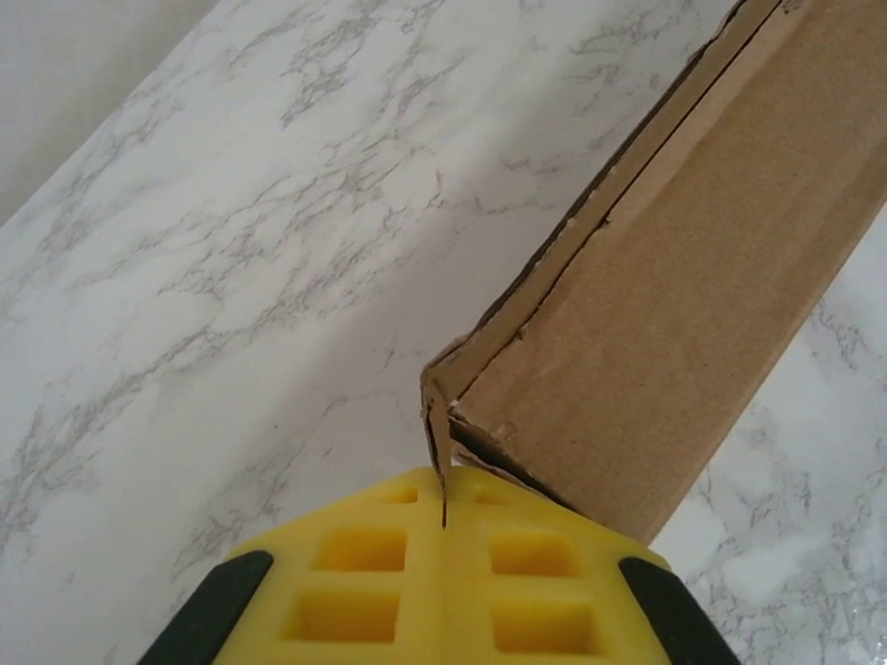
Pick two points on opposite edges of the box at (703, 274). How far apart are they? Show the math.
True size ~ 5.8 cm
Edges: (588, 188), (789, 338)
Size in the image = sqrt((789 - 588)**2 + (338 - 188)**2) = 251 px
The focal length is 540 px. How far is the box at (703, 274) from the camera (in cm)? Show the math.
Depth = focal length * true size / size in the image = 540 * 5.8 / 251 = 12.5 cm
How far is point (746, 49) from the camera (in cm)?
13.5
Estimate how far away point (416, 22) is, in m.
0.415
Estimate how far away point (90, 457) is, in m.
0.332
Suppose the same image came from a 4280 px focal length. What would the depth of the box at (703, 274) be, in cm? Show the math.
Depth = focal length * true size / size in the image = 4280 * 5.8 / 251 = 98.9 cm
